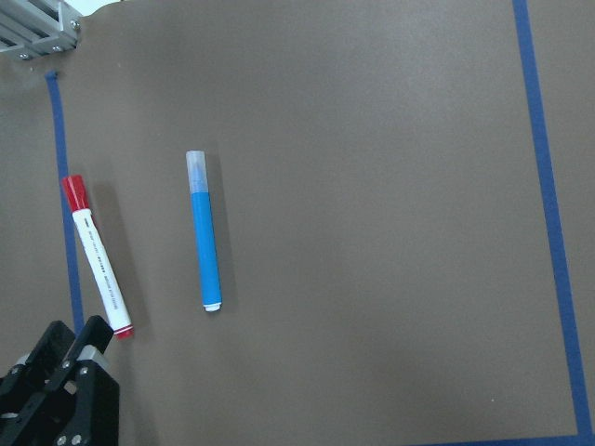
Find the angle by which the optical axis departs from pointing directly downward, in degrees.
10°.
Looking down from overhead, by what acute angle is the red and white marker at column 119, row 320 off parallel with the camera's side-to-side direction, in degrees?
67°.
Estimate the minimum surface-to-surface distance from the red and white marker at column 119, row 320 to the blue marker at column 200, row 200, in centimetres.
7 cm.
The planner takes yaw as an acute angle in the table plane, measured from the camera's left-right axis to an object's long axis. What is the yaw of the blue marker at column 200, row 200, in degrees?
82°.
